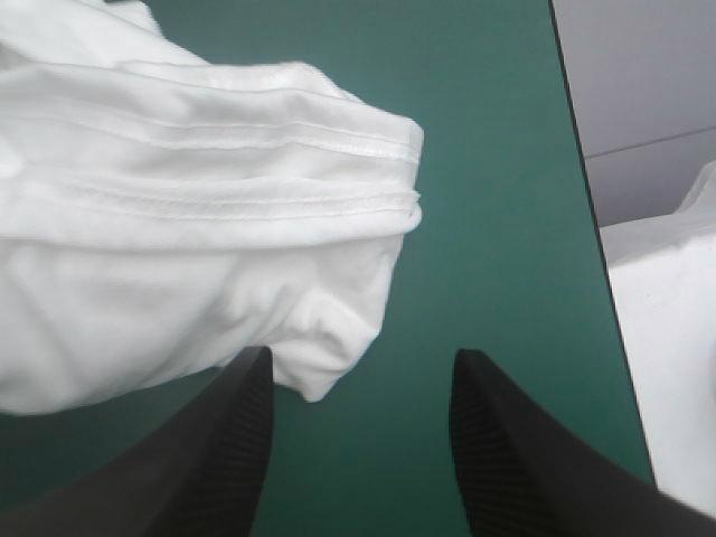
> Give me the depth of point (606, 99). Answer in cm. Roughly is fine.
Looks like 46 cm.
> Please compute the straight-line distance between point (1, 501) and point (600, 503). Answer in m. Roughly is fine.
Just about 0.27 m.
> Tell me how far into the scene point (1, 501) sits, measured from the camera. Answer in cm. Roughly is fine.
It's roughly 24 cm from the lens.
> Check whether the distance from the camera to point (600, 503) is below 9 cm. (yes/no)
Yes.
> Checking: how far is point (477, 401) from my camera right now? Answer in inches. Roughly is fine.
4 in, roughly.
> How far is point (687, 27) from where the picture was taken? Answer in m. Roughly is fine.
Maybe 0.47 m.
